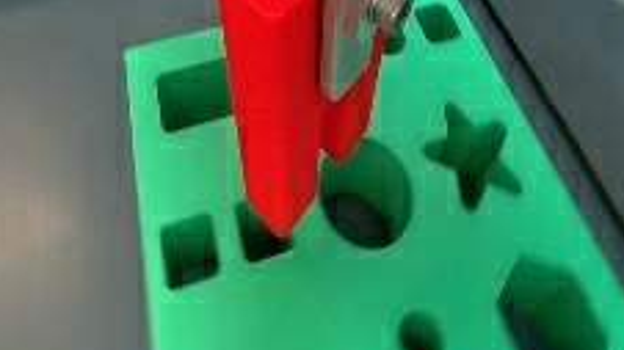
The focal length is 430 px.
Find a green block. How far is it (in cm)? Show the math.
Position in the image: (443, 307)
Endpoints: (143, 260), (580, 220)
Span in pixels = √((580 − 143)² + (260 − 220)²) = 439 px
Physical span ≈ 23.1 cm
Depth = focal length × physical span ÷ span in pixels = 430 × 23.1 ÷ 439 = 22.6 cm
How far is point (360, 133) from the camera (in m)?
0.206
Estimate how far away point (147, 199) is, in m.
0.224
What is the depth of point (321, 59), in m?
0.133
